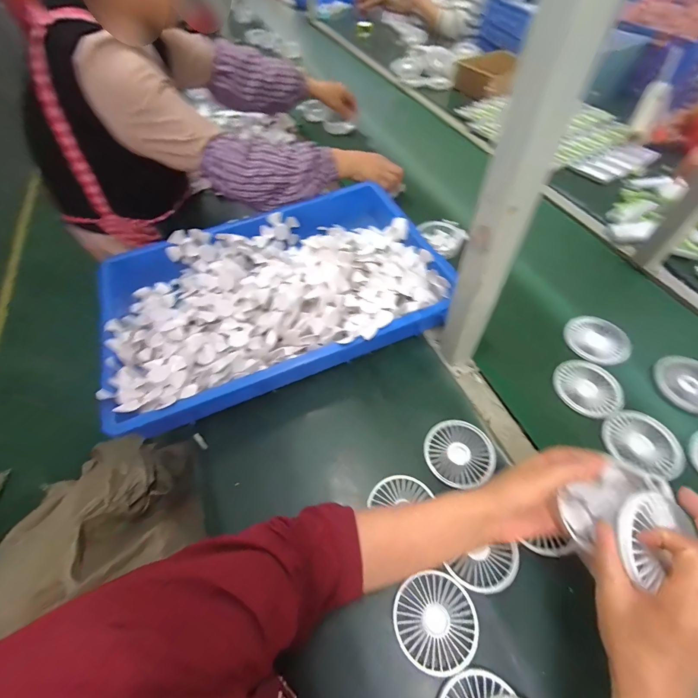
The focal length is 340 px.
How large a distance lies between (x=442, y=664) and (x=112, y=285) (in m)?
0.74

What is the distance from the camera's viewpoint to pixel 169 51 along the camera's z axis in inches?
30.53

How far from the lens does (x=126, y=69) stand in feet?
1.85

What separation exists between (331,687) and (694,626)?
0.32 meters

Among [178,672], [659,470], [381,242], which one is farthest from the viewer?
[381,242]

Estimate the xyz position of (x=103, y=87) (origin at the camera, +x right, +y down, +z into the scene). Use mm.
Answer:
(-396, -421, 555)

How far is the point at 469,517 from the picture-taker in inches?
13.07

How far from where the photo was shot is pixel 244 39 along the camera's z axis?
1629mm

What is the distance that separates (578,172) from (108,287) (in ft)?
3.47

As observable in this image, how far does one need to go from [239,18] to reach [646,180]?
196.5cm

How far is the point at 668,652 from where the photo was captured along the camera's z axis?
241 mm

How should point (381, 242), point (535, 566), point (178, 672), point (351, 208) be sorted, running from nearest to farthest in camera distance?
1. point (178, 672)
2. point (535, 566)
3. point (381, 242)
4. point (351, 208)

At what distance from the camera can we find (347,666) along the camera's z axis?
1.185 feet

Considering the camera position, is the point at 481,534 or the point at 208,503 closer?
the point at 481,534

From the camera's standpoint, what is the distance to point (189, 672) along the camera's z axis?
0.18 metres

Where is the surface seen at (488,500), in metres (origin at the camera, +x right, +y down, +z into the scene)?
(0.135, 0.147, 0.333)

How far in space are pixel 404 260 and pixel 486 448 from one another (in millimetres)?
326

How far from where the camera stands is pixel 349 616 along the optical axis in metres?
0.39

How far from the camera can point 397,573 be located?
1.120 ft

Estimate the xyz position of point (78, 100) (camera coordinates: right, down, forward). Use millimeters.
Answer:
(-485, -445, 616)

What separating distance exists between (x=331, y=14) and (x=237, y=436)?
7.256ft

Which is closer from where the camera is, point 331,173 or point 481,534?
point 481,534

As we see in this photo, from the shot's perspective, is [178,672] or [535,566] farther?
[535,566]
